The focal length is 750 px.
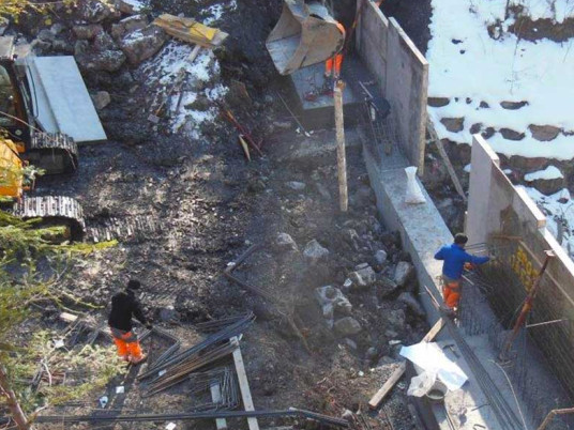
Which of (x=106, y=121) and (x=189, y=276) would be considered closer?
(x=189, y=276)

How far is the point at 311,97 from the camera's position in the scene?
1169 centimetres

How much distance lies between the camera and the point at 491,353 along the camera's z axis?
8.05 metres

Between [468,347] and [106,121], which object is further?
[106,121]

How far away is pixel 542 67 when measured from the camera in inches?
515

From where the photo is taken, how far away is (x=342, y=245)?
950cm

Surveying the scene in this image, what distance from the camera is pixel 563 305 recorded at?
7310 mm

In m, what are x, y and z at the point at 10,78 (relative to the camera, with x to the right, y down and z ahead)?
(-3.29, -1.62, 8.98)

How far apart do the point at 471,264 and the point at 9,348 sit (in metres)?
5.32

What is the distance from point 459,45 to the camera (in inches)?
518

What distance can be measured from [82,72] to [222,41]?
2.30m

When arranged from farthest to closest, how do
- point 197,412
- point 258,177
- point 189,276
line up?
point 258,177, point 189,276, point 197,412

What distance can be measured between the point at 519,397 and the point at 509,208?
6.55 ft

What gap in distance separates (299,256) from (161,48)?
514 centimetres

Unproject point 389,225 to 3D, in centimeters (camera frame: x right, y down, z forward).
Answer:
(140, 14, 1021)

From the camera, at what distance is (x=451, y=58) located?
13.1 metres

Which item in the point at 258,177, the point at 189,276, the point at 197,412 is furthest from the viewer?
the point at 258,177

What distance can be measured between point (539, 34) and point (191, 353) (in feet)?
30.0

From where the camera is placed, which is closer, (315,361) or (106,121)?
(315,361)

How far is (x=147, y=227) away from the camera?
962 centimetres

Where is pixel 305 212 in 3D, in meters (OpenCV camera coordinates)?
(0.26, -0.04, 10.07)

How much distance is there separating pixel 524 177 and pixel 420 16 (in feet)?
11.6

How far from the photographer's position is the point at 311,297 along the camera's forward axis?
867cm
